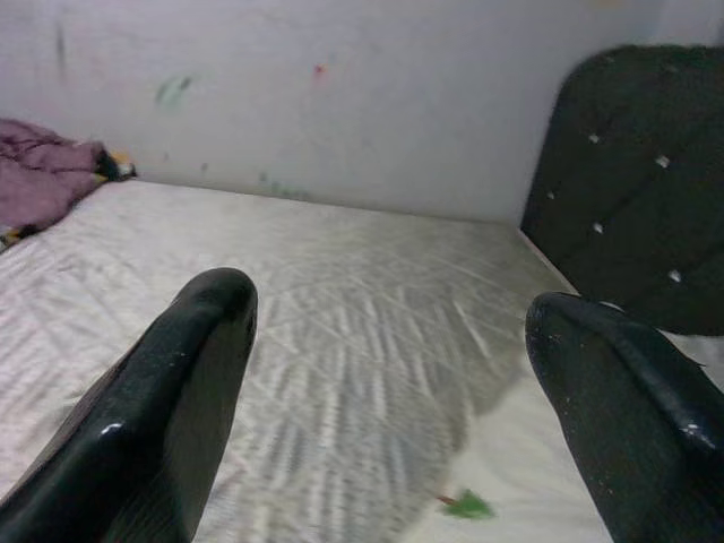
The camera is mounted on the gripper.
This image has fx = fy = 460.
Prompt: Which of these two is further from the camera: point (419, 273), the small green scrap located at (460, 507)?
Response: point (419, 273)

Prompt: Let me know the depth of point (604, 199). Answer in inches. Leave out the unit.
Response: 40.9

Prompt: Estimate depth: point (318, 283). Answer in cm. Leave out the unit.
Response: 98.1

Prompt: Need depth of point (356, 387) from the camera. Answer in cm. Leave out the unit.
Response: 71.0

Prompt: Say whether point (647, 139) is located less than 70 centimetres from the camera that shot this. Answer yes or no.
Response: no

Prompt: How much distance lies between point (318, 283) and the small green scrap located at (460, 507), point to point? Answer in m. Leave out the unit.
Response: 0.622

